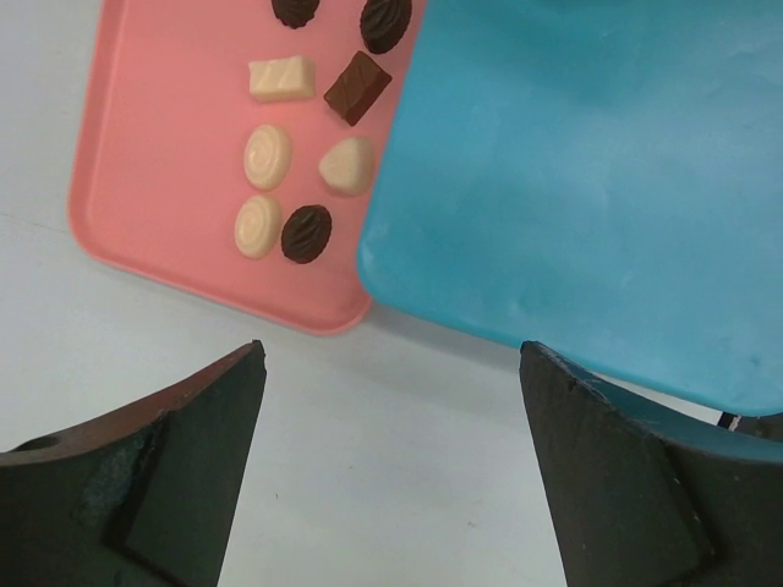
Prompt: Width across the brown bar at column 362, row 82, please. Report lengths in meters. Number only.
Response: 0.023

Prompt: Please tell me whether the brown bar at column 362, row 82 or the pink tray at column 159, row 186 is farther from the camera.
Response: pink tray

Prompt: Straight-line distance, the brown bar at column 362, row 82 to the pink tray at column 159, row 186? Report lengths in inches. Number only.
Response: 5.9

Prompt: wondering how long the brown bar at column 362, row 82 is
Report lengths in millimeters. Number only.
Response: 33

